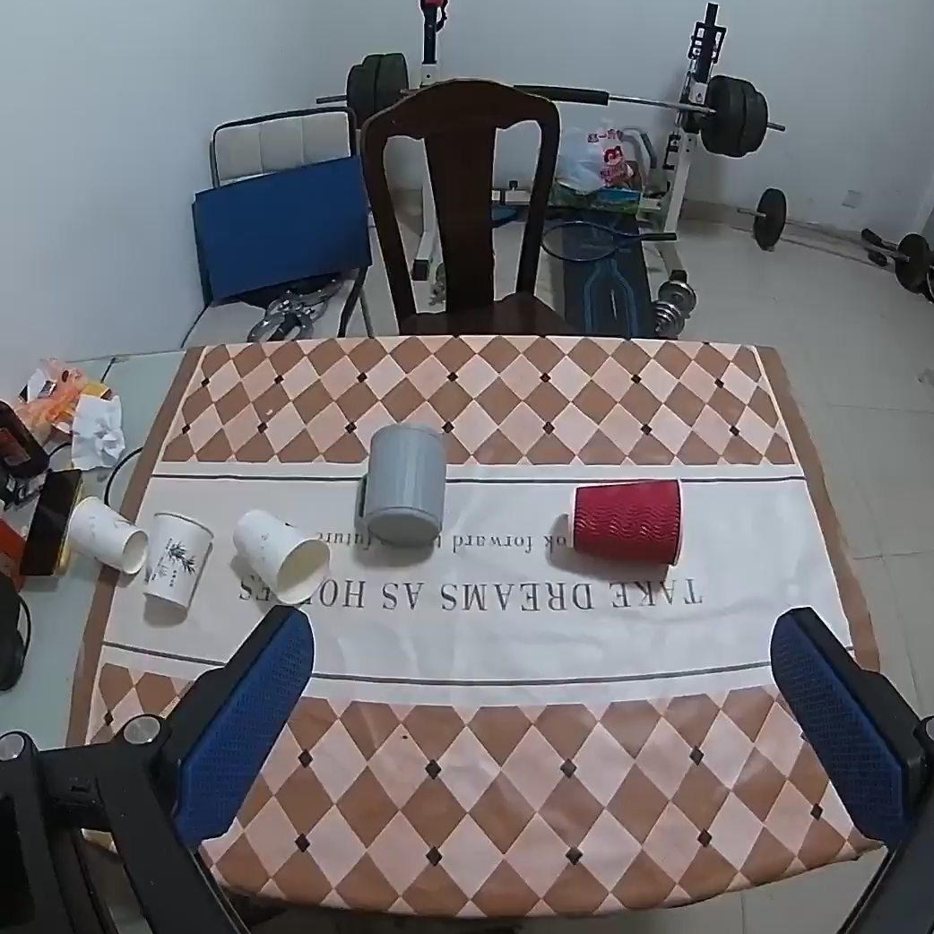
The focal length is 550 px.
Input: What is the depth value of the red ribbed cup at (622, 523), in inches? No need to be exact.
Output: The red ribbed cup at (622, 523) sits about 20in away.
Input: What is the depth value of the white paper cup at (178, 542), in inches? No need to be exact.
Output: The white paper cup at (178, 542) sits about 19in away.
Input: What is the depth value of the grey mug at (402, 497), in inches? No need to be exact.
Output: The grey mug at (402, 497) sits about 20in away.
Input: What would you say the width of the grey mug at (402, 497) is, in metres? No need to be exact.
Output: The grey mug at (402, 497): about 0.08m.
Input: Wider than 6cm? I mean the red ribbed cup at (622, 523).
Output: Yes
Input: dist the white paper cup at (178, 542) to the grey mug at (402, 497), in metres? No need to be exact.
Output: Around 0.25m.
